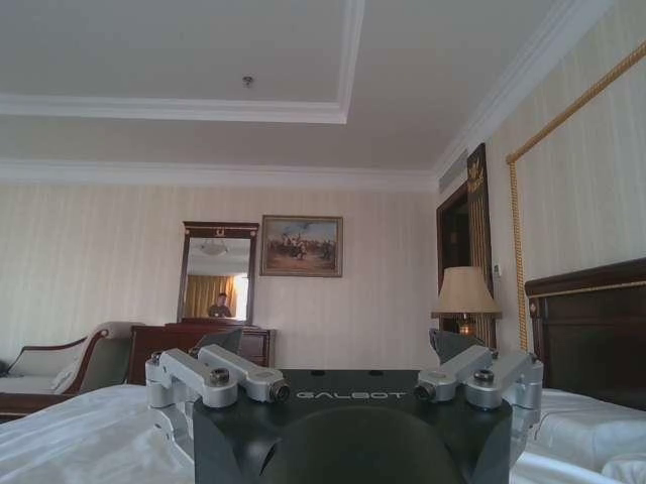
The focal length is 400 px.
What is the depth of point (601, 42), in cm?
167.4
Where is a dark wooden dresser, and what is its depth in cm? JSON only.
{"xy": [148, 338], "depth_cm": 325.7}
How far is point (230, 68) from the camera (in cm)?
263.8
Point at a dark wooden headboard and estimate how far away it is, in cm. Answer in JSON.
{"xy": [588, 313], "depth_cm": 163.9}
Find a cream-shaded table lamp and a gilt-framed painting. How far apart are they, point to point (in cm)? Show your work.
Cream-shaded table lamp: at (465, 296), depth ~ 243.4 cm
Gilt-framed painting: at (301, 246), depth ~ 388.4 cm
Gap in the image plane ~ 112.0 cm
Depth gap = 388.4 - 243.4 = 145.0 cm
Total distance = sqrt(gap in the image plane**2 + depth gap**2) = sqrt(112.0**2 + 145.0**2) = 183.2 cm
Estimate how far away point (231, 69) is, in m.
2.650
